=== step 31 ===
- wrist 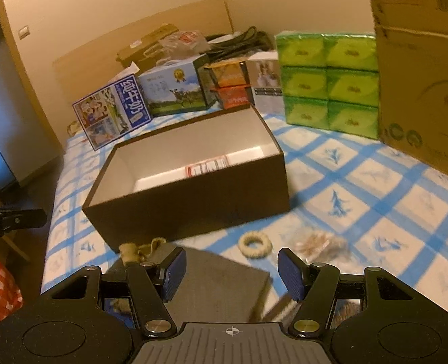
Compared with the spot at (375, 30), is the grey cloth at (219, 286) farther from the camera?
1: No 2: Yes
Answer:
1: No
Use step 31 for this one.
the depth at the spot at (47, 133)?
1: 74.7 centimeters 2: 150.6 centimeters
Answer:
2: 150.6 centimeters
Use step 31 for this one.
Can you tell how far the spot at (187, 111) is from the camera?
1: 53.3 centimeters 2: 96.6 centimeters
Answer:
2: 96.6 centimeters
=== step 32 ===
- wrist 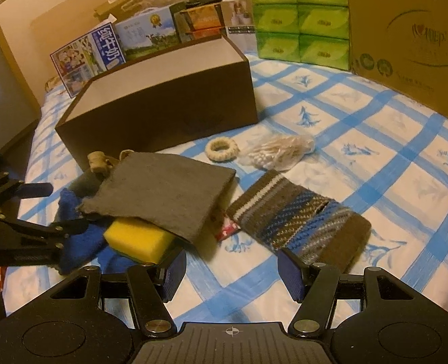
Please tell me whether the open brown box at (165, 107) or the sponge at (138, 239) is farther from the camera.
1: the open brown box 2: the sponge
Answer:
1: the open brown box
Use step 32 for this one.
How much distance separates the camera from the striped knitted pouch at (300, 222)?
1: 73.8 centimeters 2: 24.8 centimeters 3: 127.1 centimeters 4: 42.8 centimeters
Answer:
2: 24.8 centimeters
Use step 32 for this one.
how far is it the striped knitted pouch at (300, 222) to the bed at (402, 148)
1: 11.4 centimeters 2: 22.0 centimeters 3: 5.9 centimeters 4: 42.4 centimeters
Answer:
2: 22.0 centimeters
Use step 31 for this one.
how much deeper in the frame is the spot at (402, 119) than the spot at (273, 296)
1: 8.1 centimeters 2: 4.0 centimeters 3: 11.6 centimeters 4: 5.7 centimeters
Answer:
3: 11.6 centimeters
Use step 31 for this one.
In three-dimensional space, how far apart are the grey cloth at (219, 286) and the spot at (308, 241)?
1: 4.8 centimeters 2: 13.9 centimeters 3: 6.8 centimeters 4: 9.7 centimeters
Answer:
2: 13.9 centimeters
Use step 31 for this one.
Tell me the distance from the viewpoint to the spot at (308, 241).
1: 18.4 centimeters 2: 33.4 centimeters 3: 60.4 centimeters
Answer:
2: 33.4 centimeters
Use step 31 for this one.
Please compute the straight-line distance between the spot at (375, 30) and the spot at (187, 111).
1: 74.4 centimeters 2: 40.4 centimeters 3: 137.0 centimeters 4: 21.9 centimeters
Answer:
1: 74.4 centimeters
